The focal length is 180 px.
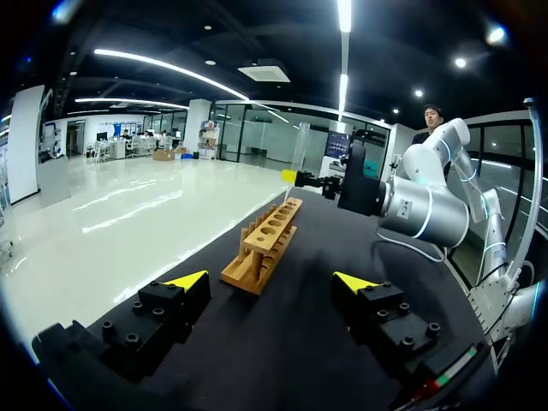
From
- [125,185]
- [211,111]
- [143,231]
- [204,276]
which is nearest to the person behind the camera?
[204,276]

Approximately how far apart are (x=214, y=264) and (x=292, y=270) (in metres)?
0.141

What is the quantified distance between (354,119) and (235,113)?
4.221 m

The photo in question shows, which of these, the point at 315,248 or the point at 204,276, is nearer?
the point at 204,276

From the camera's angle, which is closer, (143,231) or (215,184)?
(143,231)

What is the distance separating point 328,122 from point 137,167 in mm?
6277

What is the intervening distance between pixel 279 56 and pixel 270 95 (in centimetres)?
252.5

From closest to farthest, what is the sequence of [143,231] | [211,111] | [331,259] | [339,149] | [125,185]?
1. [331,259]
2. [143,231]
3. [125,185]
4. [339,149]
5. [211,111]

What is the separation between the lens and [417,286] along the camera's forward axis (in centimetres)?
28.5

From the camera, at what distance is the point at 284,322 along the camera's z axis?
0.203 metres

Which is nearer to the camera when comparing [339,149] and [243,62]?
[243,62]

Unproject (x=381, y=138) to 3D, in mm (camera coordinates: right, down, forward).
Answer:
(3529, -2416, 5101)

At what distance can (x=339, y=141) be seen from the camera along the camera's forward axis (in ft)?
15.666

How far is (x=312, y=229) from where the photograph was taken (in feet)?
1.669

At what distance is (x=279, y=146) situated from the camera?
19.597 feet

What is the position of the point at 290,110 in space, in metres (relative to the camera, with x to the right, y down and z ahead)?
(0.438, -3.470, 5.649)

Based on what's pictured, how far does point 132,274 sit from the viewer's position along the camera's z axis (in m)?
1.029

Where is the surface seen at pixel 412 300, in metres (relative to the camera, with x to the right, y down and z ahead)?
(0.260, 0.179, 0.243)

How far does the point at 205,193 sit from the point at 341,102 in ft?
14.114

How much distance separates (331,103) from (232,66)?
3.197m

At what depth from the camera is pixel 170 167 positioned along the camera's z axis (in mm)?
4542

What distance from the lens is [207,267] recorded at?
280mm

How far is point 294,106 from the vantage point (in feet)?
18.116
